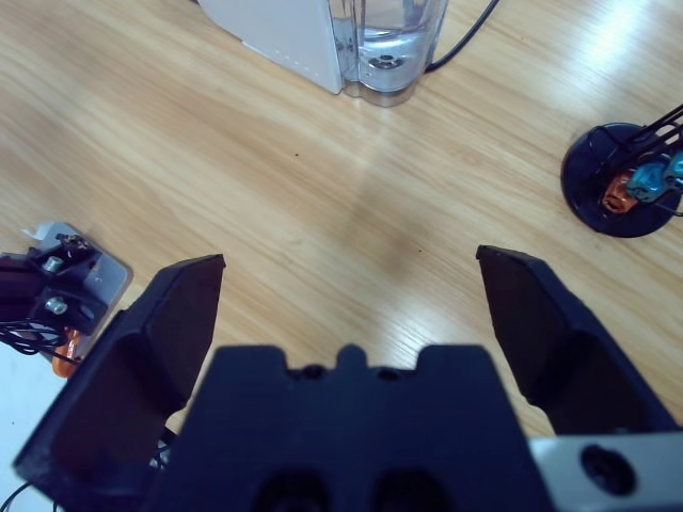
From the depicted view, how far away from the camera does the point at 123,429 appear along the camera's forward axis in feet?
0.219

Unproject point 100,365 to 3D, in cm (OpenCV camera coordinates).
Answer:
(-4.9, 1.9, 6.2)

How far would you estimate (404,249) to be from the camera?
0.313 m

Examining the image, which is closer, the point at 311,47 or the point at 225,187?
the point at 311,47

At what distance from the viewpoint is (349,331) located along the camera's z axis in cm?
31.1

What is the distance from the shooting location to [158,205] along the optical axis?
1.106 feet

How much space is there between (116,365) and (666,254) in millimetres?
417

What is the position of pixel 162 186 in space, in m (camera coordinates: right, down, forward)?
(-0.201, -0.091, 0.339)

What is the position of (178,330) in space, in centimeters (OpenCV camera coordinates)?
(-4.6, 1.6, 8.4)

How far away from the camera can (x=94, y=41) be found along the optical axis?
1.182 feet

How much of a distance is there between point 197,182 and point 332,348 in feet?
0.734

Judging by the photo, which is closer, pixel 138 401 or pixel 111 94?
pixel 138 401

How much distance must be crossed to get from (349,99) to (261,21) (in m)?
0.103

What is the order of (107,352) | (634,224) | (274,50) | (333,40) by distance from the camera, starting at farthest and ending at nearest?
1. (274,50)
2. (634,224)
3. (333,40)
4. (107,352)

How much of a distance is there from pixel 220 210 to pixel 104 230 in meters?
0.132

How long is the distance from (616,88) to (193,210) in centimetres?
44.7

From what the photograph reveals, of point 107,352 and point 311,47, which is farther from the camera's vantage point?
point 311,47

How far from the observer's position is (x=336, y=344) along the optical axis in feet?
1.021

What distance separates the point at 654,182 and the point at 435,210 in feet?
0.540

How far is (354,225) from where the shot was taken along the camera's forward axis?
31.9cm

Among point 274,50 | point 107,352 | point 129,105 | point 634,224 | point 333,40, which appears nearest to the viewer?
point 107,352

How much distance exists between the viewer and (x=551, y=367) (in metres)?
0.077

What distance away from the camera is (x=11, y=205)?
0.352m
